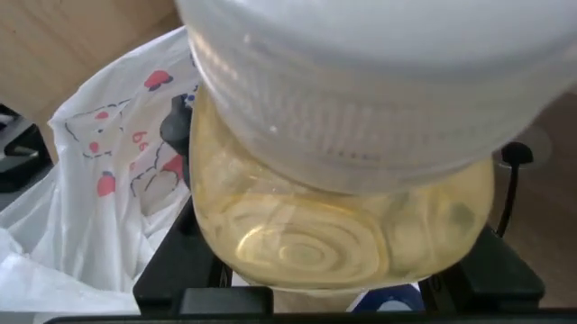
I want to know how far the bag at pixel (108, 198) is from the camera.
a: 17 inches
b: 11 inches
b
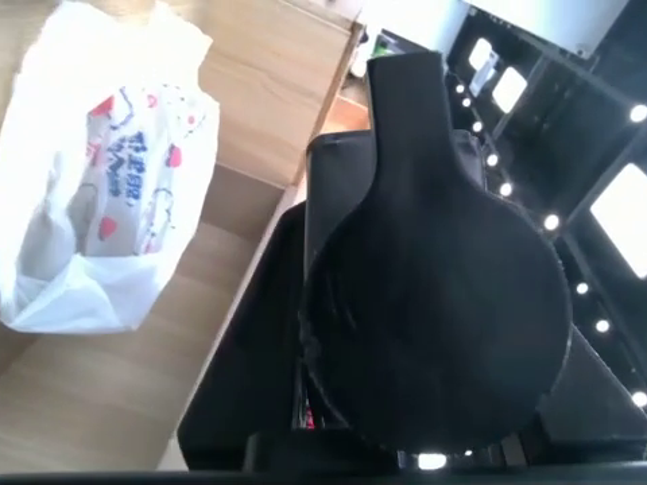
I want to know how far pixel (247, 262) is from the camera.
a: 17 inches
b: 36 inches
c: 77 inches
b
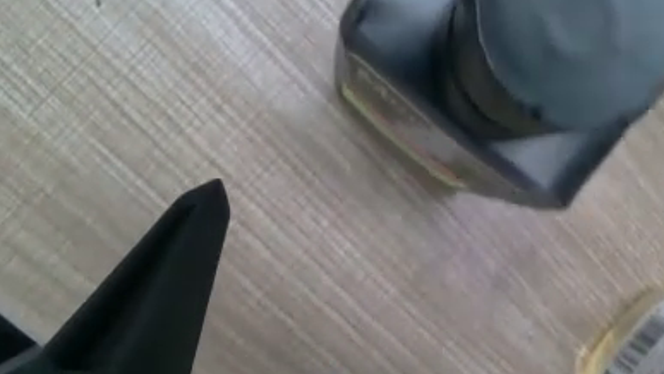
I want to know how far pixel (491, 290) is from the camera.
a: 5 inches
b: 8 inches
c: 3 inches
d: 2 inches
b
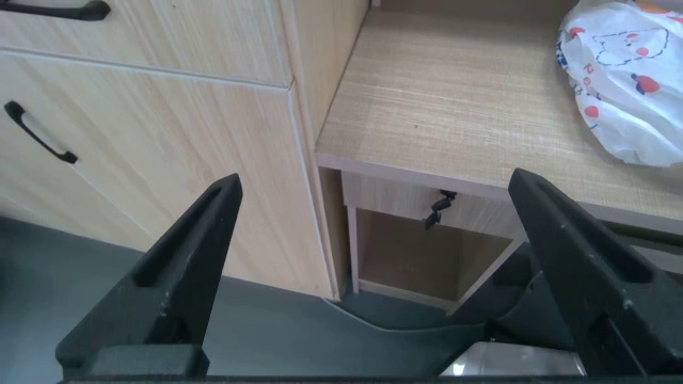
I want to know how far pixel (382, 169) is from the camera.
a: 27 inches
b: 17 inches
b
